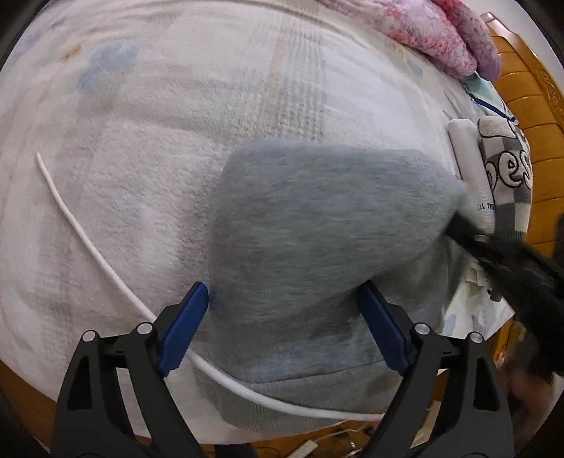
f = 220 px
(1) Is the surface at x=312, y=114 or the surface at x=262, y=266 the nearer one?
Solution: the surface at x=262, y=266
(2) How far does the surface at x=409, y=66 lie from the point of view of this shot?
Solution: 12.8 inches
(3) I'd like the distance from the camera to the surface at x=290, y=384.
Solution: 4.9 inches
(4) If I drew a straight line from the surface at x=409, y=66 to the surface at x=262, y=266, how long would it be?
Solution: 20.9 inches
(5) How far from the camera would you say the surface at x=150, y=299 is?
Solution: 5.6 inches
